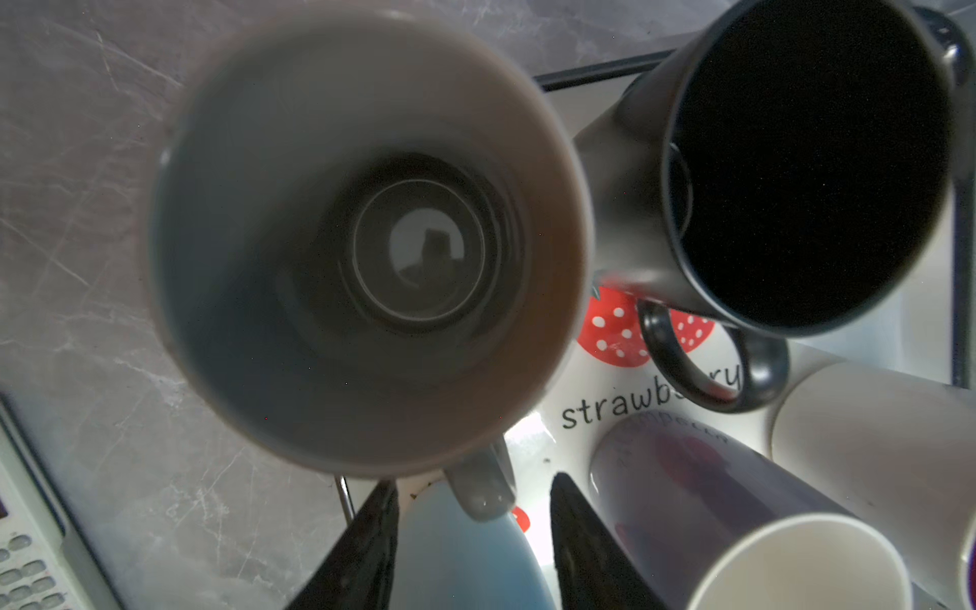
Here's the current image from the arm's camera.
Compared with the fingertips, the tall grey handled mug located at (767, 155) sits off to the side by 0.112 metres to the right.
As shown by the wrist cam, the gripper reaches the tall grey handled mug located at (767, 155) in aim by moving up.
The approach-axis offset between the TCP and the tall grey handled mug located at (767, 155) is 0.075 metres.
